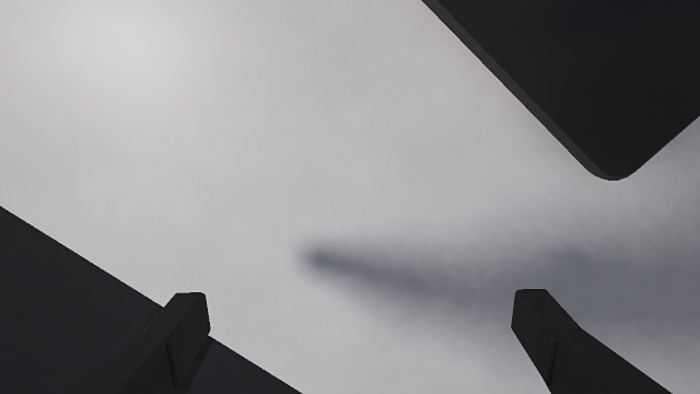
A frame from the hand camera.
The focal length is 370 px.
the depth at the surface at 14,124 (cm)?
14.6 centimetres

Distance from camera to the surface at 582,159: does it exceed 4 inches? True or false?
True

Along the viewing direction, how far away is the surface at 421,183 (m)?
0.153 metres

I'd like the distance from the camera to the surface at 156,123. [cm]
14.6 centimetres

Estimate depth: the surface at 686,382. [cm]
18.5 centimetres

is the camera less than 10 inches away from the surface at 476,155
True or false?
True

